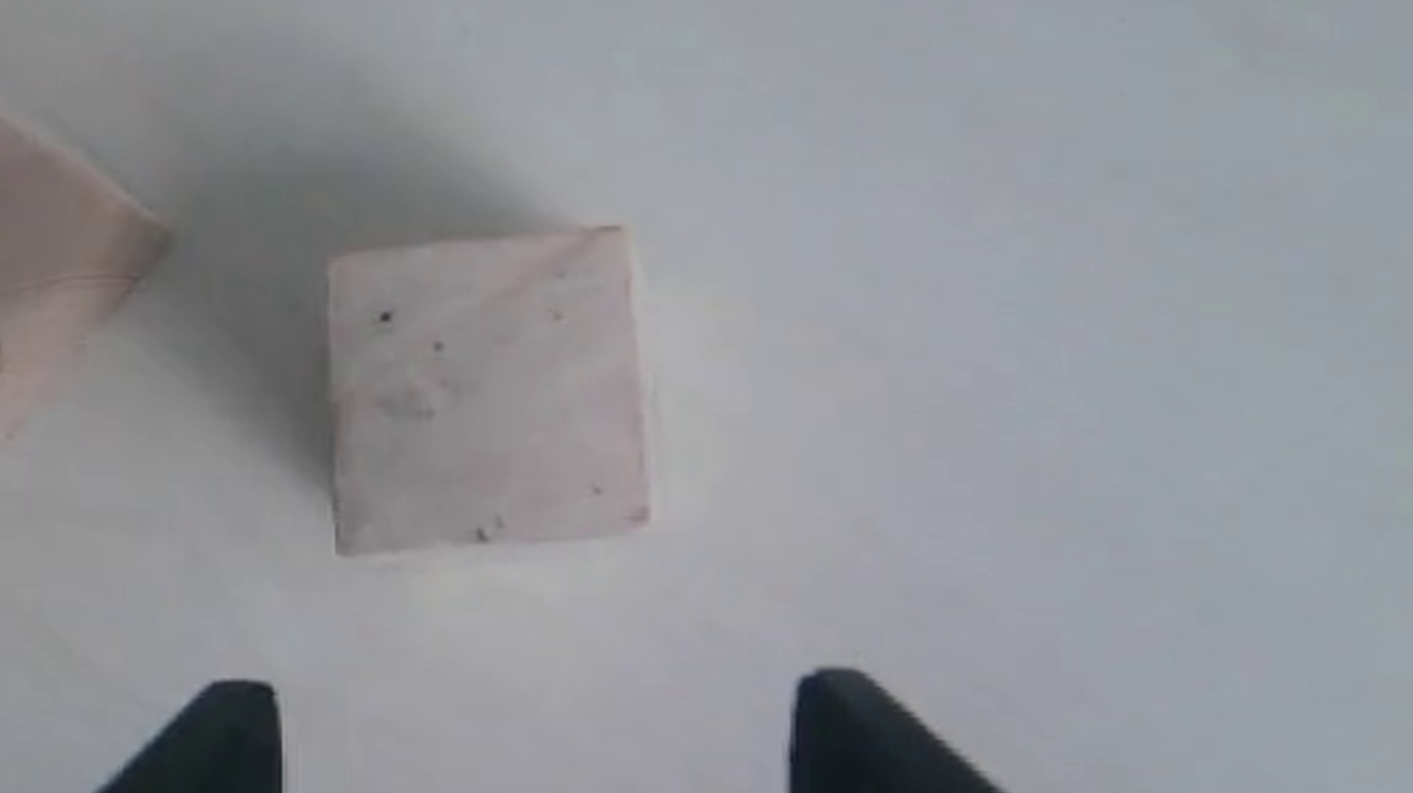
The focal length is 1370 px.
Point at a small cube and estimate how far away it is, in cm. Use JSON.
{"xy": [484, 353], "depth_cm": 17.3}
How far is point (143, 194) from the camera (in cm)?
22.9
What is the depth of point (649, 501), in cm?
16.7
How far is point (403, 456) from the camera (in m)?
0.172
